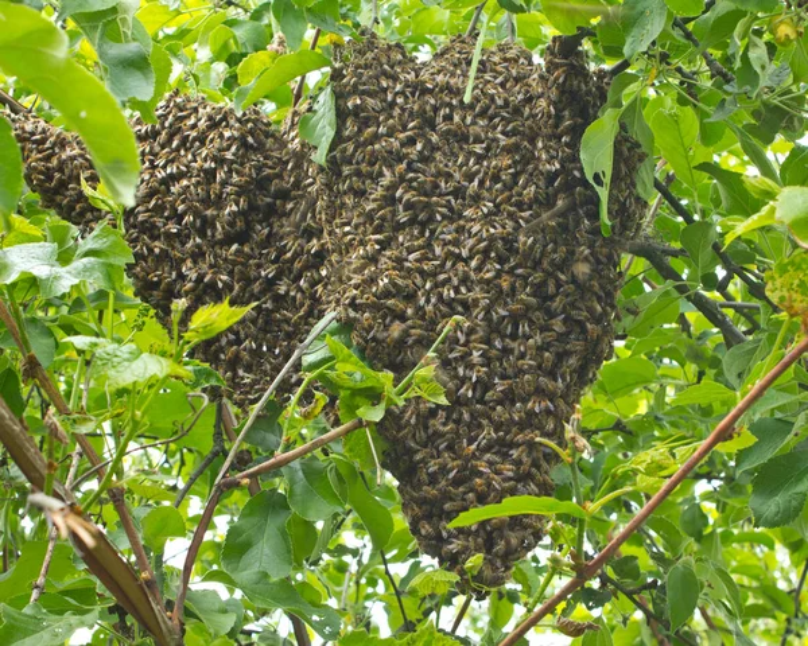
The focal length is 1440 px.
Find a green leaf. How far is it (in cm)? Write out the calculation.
Location: (519, 509)
Endpoints: (447, 525), (579, 505)
Size in the image = sqrt((579 - 447)^2 + (525 - 505)^2) = 134 px
Actual size ≈ 7.5 cm
Depth = focal length * actual size / size in the image = 1440 * 7.5 / 134 = 80.6 cm
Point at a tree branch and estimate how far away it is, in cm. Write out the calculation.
Location: (715, 246)
Endpoints: (653, 181), (777, 311)
Size in the image = sqrt((777 - 653)^2 + (311 - 181)^2) = 180 px
Actual size ≈ 13.7 cm
Depth = focal length * actual size / size in the image = 1440 * 13.7 / 180 = 109.6 cm
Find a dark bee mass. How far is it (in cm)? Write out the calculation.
Location: (400, 257)
Endpoints: (18, 123), (599, 365)
Size in the image = sqrt((599 - 18)^2 + (365 - 123)^2) = 629 px
Actual size ≈ 43.9 cm
Depth = focal length * actual size / size in the image = 1440 * 43.9 / 629 = 100.5 cm
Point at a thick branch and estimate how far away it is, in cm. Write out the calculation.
Location: (696, 299)
Endpoints: (645, 250), (742, 342)
Size in the image = sqrt((742 - 645)^2 + (342 - 250)^2) = 134 px
Actual size ≈ 10.3 cm
Depth = focal length * actual size / size in the image = 1440 * 10.3 / 134 = 110.7 cm
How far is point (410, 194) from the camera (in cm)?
98.8
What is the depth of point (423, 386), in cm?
90.1
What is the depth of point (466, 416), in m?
0.946
